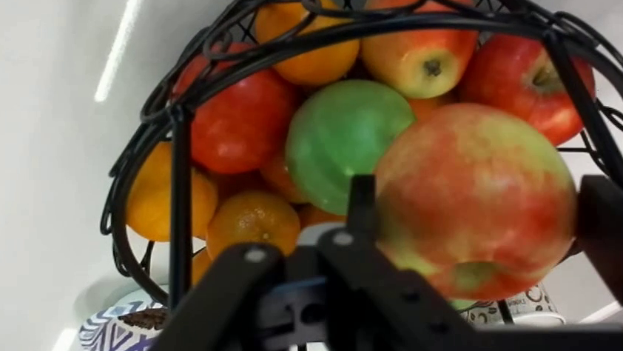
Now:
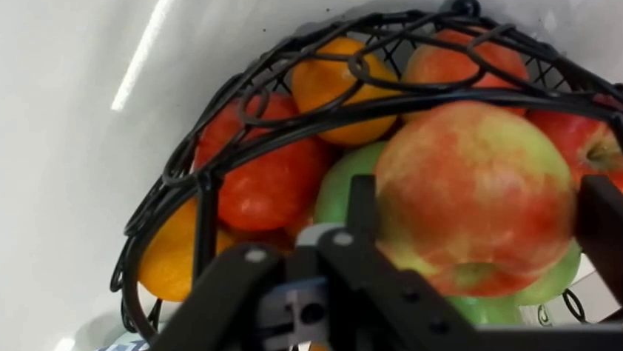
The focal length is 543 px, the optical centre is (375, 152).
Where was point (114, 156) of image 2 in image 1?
[95, 118]
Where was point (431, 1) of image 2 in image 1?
out of view
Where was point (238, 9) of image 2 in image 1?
out of view
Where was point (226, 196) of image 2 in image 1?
[202, 139]
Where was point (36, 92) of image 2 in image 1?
[15, 56]
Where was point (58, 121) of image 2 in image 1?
[39, 85]
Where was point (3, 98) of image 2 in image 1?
out of view
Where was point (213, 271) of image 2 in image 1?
on the gripper
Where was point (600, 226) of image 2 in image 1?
on the gripper
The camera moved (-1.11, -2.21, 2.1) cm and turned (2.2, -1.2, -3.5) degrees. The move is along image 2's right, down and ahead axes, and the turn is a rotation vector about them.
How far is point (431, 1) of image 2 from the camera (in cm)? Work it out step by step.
Match in image 1: out of view, so can't triangulate
Depth ≈ 27.9 cm
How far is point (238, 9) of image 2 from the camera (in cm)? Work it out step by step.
Match in image 1: out of view, so can't triangulate
Depth ≈ 26.9 cm
